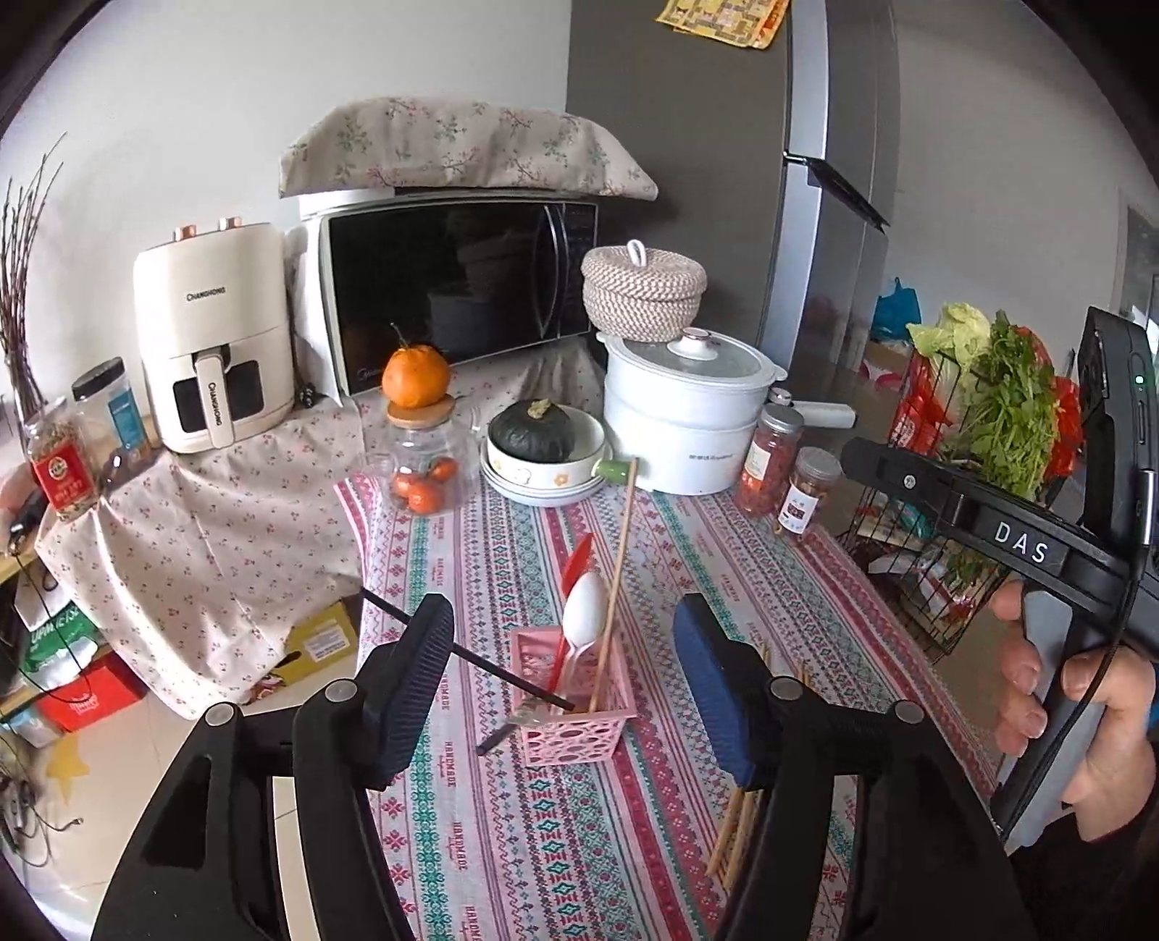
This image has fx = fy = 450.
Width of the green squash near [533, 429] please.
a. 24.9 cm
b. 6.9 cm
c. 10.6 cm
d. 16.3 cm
c.
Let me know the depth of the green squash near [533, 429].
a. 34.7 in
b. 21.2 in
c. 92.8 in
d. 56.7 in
b.
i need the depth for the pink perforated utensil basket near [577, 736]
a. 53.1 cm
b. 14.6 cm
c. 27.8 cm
c.
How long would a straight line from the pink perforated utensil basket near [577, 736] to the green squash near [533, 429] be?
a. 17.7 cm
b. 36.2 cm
b.
